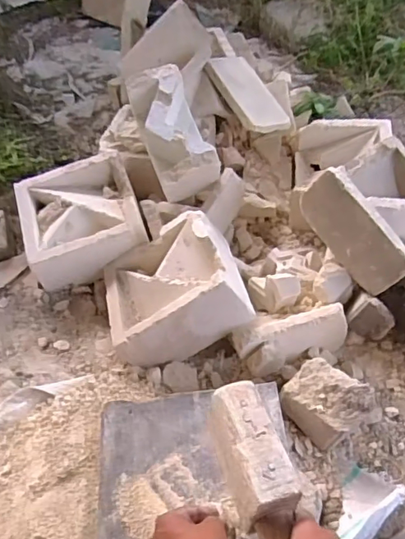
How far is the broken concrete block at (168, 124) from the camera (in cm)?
93.5
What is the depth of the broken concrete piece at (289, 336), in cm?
81.5
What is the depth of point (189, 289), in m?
0.819
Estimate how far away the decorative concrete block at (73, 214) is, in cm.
95.6
